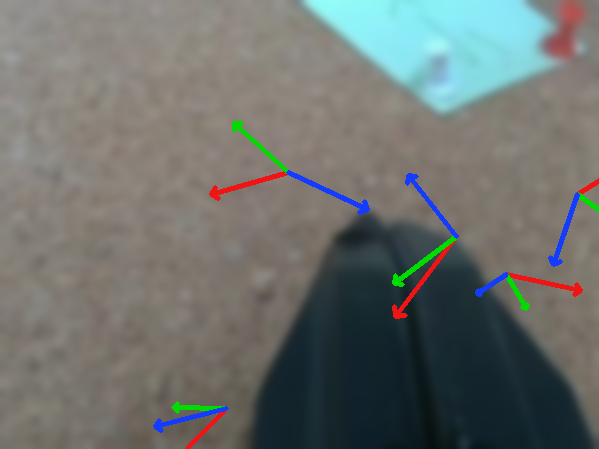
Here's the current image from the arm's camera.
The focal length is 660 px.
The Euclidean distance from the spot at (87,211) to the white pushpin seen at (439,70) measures 8 centimetres.
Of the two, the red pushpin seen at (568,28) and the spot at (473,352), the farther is the red pushpin seen at (568,28).
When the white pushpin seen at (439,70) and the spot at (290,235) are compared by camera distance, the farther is the white pushpin seen at (439,70).
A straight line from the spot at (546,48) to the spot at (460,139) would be 4 centimetres long.
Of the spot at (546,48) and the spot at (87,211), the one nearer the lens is the spot at (87,211).
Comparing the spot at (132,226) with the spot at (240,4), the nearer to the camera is the spot at (132,226).
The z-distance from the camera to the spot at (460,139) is 13 centimetres.
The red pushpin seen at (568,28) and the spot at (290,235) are 9 centimetres apart.
